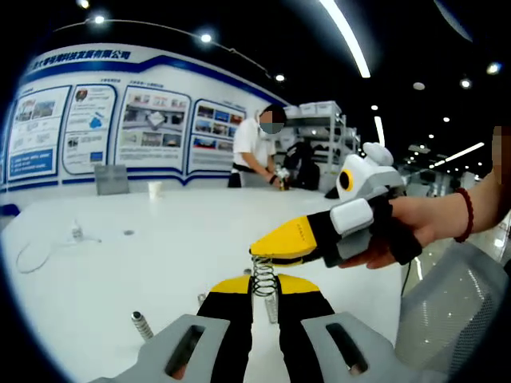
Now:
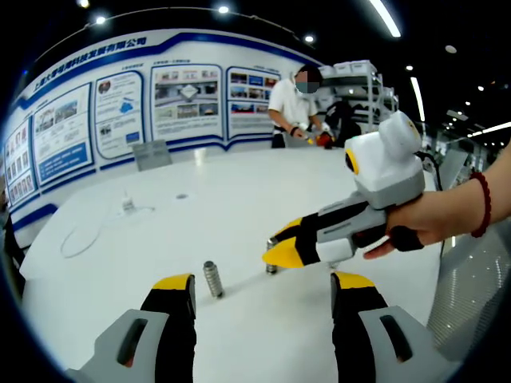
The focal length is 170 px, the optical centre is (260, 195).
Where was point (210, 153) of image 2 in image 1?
[167, 187]
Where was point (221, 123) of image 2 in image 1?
[182, 156]
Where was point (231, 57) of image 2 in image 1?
[202, 89]
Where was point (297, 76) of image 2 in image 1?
[262, 116]
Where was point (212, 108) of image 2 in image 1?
[175, 140]
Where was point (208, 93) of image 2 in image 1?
[174, 124]
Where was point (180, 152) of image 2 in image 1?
[138, 181]
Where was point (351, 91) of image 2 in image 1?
[314, 132]
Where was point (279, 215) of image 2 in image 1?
[222, 263]
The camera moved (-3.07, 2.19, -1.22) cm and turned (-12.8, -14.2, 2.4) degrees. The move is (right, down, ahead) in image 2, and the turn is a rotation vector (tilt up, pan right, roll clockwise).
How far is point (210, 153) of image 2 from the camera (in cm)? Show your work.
Match in image 1: (167, 187)
Lens distortion: too large to triangulate
Depth ≈ 222.0 cm
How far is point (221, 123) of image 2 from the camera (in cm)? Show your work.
Match in image 1: (182, 156)
Lens distortion: too large to triangulate
Depth ≈ 213.5 cm
